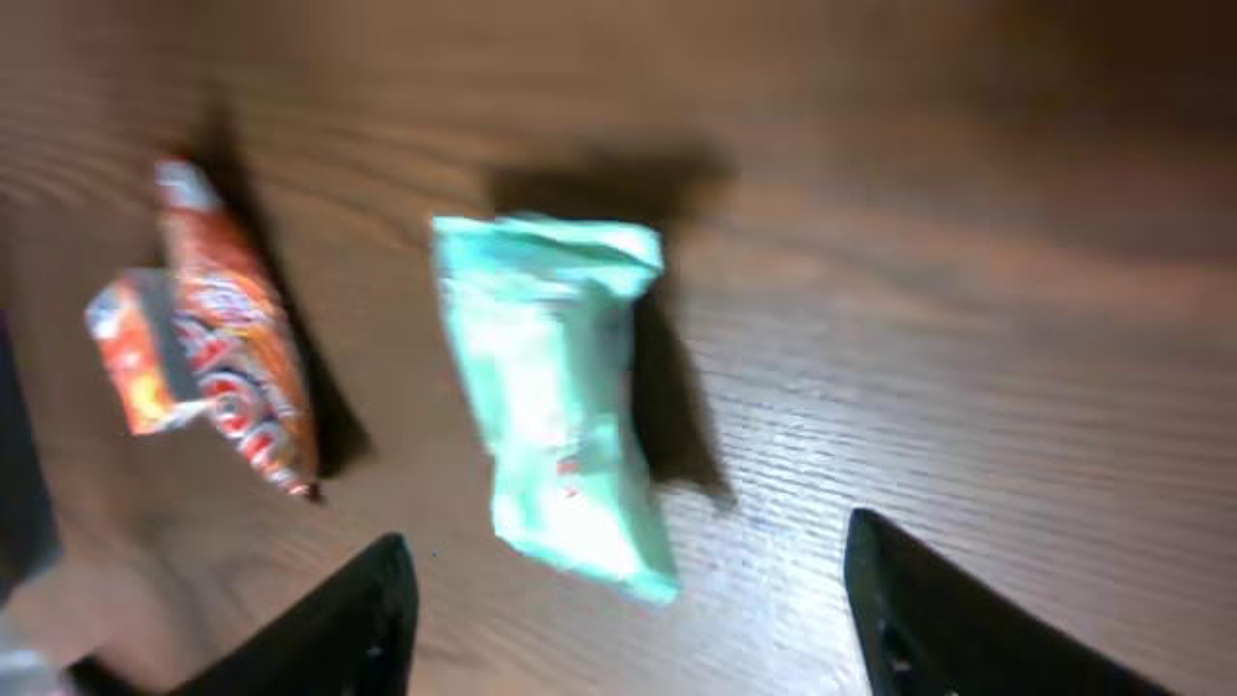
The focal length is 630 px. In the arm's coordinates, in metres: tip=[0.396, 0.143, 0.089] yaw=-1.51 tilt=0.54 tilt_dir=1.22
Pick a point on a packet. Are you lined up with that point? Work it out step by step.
Packet: pixel (544, 279)
Where the gripper would land: (784, 398)
Offset right in the picture: about -0.056 m
Offset up in the picture: about 0.035 m
Picture right, in the arm's axes = (cos(yaw), sin(yaw)) = (cos(-1.51), sin(-1.51)) = (0.061, -0.998)
Picture up, in the arm's axes = (-sin(yaw), cos(yaw)) = (0.998, 0.061)
Move = offset right * picture right + offset up * picture up = -0.056 * (0.061, -0.998) + 0.035 * (0.998, 0.061) = (0.032, 0.058) m
Target = tip + move = (0.396, 0.143) + (0.032, 0.058) = (0.428, 0.201) m
Length of the move = sqrt(0.032^2 + 0.058^2) = 0.066 m
Lined up (within 0.02 m)? 0.066 >= 0.02, so no
